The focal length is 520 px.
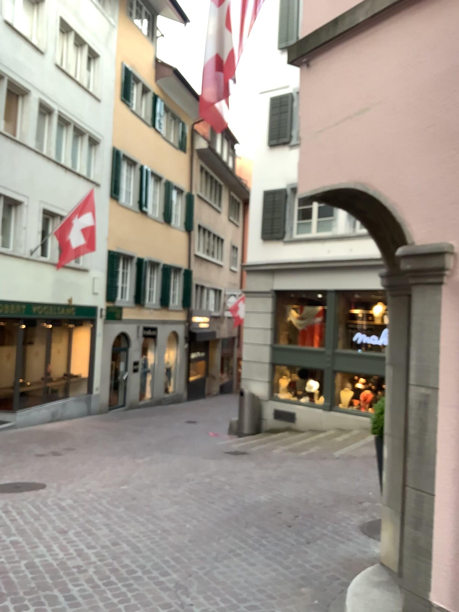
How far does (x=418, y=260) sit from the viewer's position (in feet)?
8.65

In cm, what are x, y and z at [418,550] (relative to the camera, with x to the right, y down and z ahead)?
(93, 122, 256)

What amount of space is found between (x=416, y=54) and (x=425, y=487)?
7.30 ft

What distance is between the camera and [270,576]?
3.91 m

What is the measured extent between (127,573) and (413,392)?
258 cm

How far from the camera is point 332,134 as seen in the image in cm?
323

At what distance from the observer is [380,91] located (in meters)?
2.93

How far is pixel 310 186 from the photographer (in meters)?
3.31

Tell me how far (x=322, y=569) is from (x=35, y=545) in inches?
92.8

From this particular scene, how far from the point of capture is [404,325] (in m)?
3.66

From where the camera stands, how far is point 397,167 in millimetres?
2807

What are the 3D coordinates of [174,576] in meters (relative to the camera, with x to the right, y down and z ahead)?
(-0.41, 2.02, 3.84)

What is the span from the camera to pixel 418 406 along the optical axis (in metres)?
2.63

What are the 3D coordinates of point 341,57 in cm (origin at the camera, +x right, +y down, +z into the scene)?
(69, -153, 320)

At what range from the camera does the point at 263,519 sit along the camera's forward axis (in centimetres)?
499
